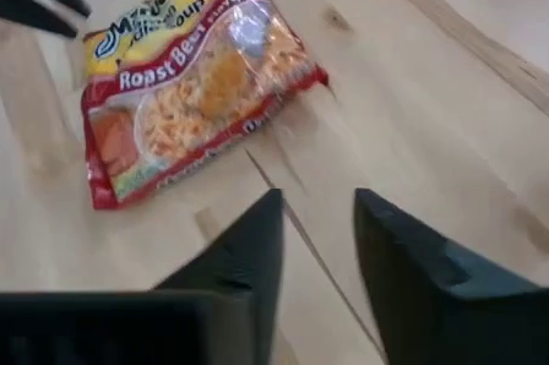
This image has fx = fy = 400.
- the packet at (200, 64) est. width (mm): 129
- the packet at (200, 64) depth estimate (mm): 210
